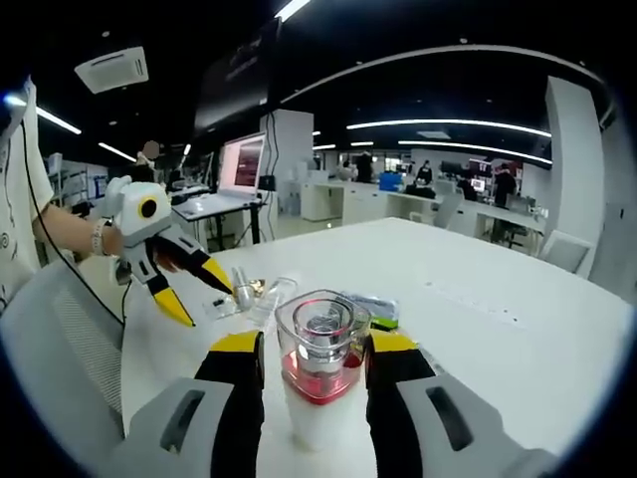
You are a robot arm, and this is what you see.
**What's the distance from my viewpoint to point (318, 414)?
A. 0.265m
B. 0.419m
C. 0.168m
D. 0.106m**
C. 0.168m

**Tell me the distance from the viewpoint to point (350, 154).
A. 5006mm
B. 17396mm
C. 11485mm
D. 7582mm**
A. 5006mm

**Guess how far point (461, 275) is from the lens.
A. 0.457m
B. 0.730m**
A. 0.457m

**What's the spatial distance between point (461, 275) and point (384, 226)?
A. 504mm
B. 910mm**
A. 504mm

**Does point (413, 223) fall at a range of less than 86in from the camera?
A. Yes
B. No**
A. Yes

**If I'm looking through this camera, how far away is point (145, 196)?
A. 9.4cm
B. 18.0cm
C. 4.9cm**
B. 18.0cm

